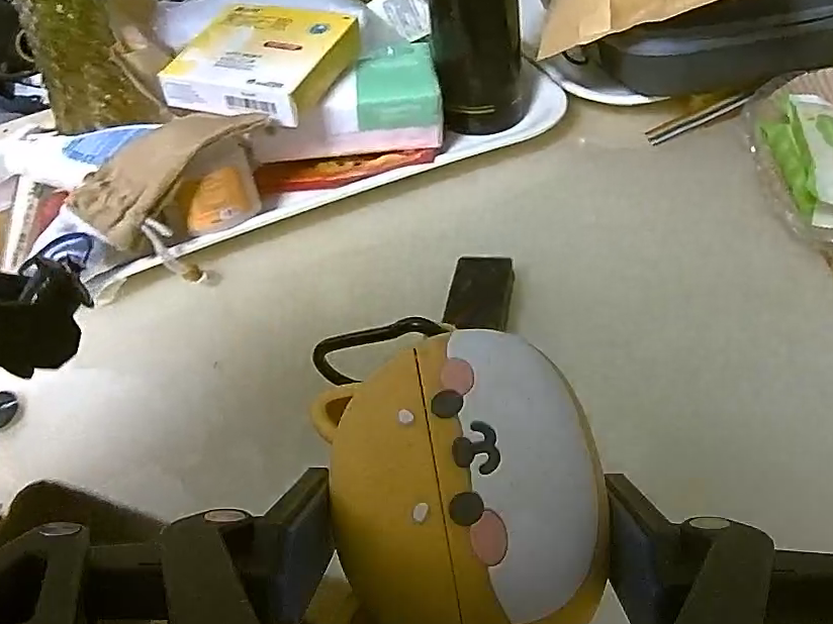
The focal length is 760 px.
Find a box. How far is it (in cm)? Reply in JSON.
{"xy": [273, 63], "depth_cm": 47.2}
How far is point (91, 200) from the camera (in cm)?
43.7
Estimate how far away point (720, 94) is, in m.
0.559
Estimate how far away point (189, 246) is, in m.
0.462
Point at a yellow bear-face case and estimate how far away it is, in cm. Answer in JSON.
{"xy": [469, 500], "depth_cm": 11.2}
